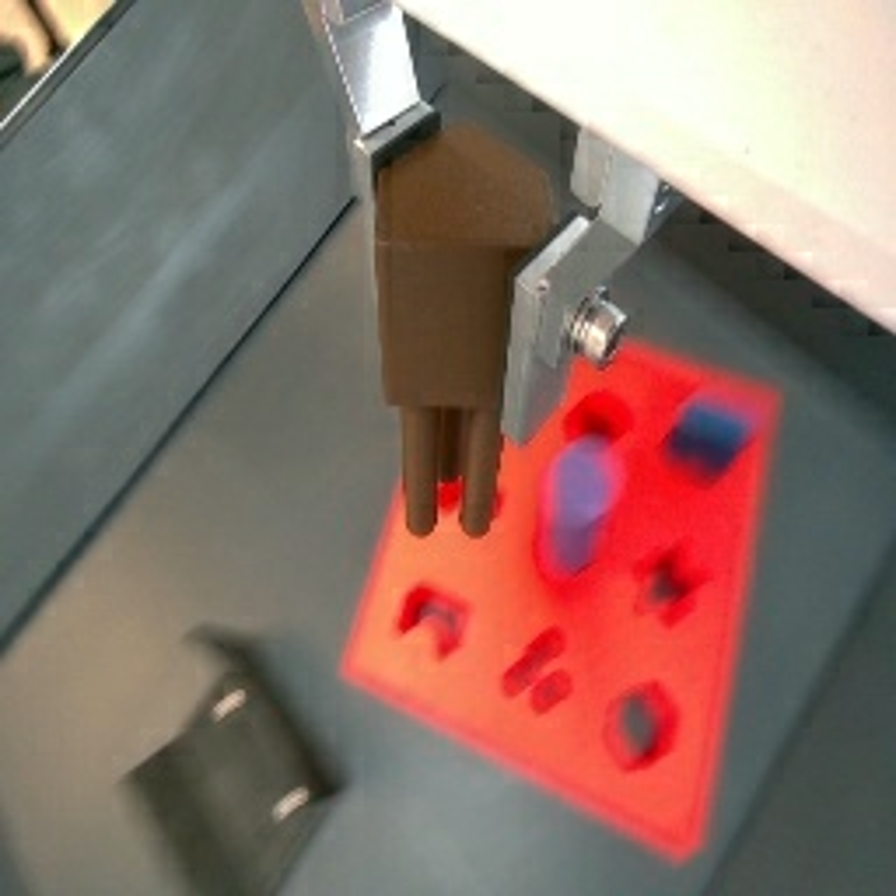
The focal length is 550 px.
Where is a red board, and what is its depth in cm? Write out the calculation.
Pixel: (610, 687)
Endpoints: (388, 517), (739, 626)
Size in the image = √((739 - 388)² + (626 - 517)²) = 368 px
Physical size ≈ 23.5 cm
Depth = focal length · physical size / size in the image = 550 · 23.5 / 368 = 35.1 cm
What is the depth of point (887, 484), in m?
0.389
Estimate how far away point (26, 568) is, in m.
0.472
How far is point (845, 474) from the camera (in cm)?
39.5
